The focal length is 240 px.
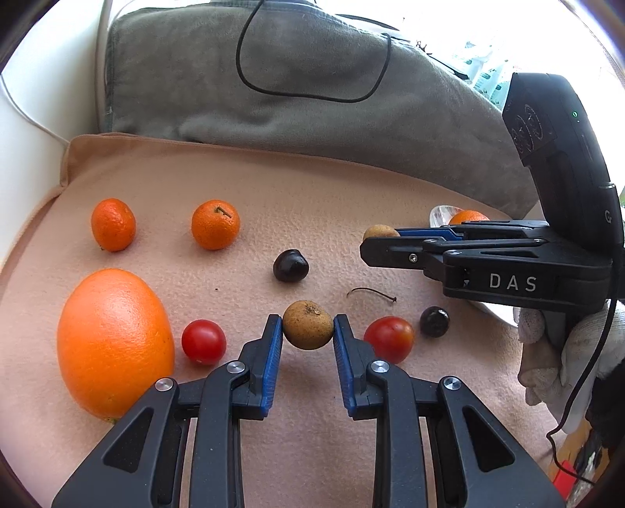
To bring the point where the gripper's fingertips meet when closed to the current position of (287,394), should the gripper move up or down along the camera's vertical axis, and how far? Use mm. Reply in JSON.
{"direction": "down", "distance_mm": 38}

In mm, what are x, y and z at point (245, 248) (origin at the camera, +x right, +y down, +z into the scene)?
(-47, -9, 178)

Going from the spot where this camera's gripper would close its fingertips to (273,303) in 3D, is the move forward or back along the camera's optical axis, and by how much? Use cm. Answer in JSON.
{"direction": "forward", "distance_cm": 2.3}

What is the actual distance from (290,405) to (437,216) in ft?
0.782

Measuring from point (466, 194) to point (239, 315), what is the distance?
1.373 feet

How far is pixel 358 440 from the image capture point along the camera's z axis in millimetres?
103

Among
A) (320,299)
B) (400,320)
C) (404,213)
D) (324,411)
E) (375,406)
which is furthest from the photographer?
(404,213)

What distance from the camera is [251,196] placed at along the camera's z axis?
21.7cm

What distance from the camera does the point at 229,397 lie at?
64mm

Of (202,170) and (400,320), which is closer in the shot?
(400,320)

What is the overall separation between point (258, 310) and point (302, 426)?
2.98 inches

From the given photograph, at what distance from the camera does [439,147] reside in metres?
0.268

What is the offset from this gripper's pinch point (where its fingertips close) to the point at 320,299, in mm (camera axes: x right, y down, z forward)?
(8, -7, 34)

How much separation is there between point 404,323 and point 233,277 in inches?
4.58

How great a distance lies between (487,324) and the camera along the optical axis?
0.599ft

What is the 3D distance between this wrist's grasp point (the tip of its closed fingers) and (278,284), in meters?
0.043

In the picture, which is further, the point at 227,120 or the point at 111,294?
the point at 227,120

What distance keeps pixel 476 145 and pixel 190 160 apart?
39.7 centimetres

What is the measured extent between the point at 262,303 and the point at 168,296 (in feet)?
0.205

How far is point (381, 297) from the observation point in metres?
0.178

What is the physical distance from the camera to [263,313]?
0.483ft

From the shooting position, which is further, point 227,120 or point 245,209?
point 227,120

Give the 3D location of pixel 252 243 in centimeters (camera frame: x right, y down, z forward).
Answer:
(-4.3, -1.3, 18.2)

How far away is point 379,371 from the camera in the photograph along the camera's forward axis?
0.245 ft

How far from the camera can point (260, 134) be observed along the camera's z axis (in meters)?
0.241

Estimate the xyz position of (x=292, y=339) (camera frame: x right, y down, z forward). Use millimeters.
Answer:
(-7, 38, 111)

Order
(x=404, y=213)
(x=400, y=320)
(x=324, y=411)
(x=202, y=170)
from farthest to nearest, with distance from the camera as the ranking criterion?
(x=404, y=213) → (x=202, y=170) → (x=400, y=320) → (x=324, y=411)
